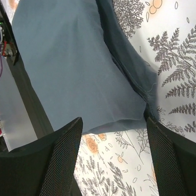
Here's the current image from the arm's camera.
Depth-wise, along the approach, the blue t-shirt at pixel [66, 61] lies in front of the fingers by 95 millimetres.
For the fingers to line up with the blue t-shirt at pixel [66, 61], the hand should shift 64 millimetres to the left.
